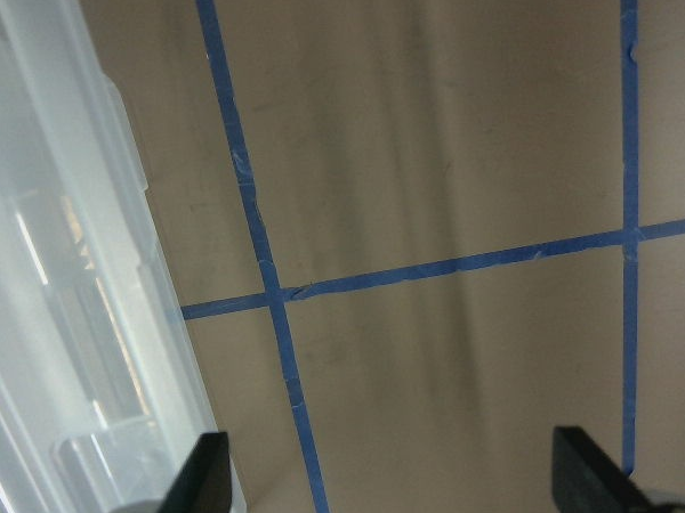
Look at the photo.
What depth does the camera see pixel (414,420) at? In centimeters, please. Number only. 38.6
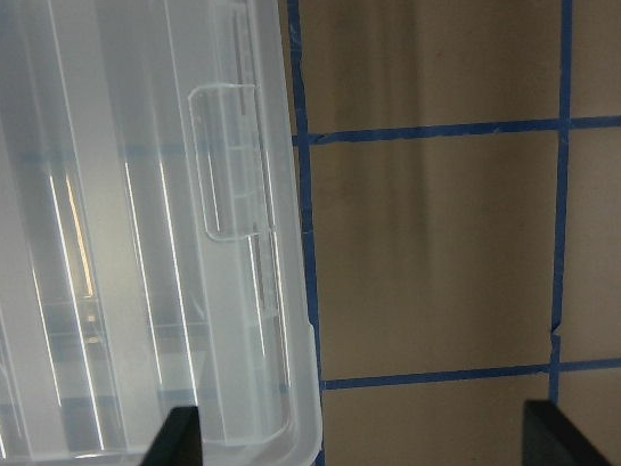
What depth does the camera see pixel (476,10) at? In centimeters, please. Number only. 45.2
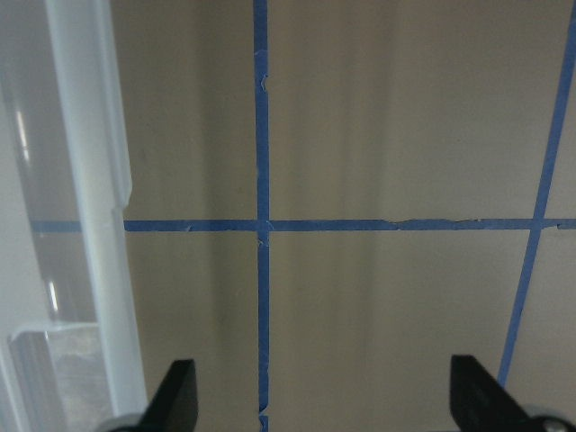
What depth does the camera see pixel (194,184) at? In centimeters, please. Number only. 33.7
